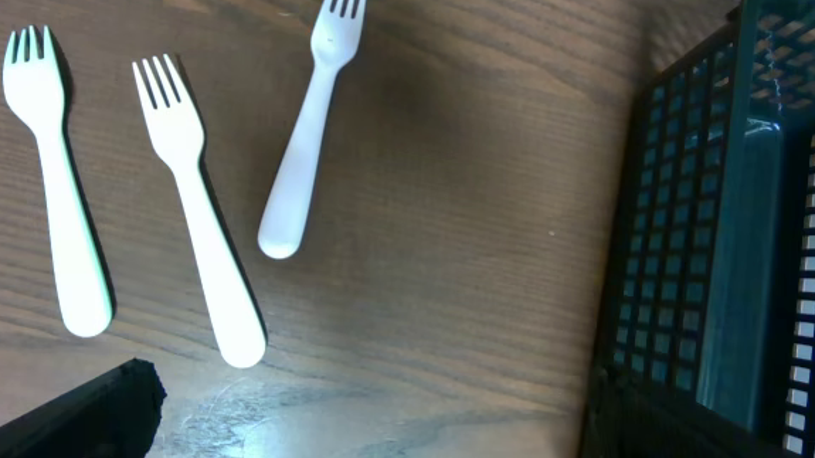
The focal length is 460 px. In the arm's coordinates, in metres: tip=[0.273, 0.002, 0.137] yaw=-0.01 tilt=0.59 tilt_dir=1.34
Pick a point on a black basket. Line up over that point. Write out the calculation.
Black basket: at (709, 336)
Where the gripper would land: (326, 321)
Error right in the image ≈ 0.145 m
Error up in the image ≈ 0.001 m
Image right, in the arm's axes = (cos(yaw), sin(yaw)) = (cos(-0.01), sin(-0.01)) = (1.000, -0.010)
Image up, in the arm's axes = (-sin(yaw), cos(yaw)) = (0.010, 1.000)
Move = error right * image right + error up * image up = 0.145 * (1.000, -0.010) + 0.001 * (0.010, 1.000) = (0.145, 0.000) m
Goal = tip + move = (0.273, 0.002) + (0.145, 0.000) = (0.418, 0.002) m
Distance to move = sqrt(0.145^2 + 0.000^2) = 0.145 m
Already lined up (within 0.02 m)? 0.145 >= 0.02, so no
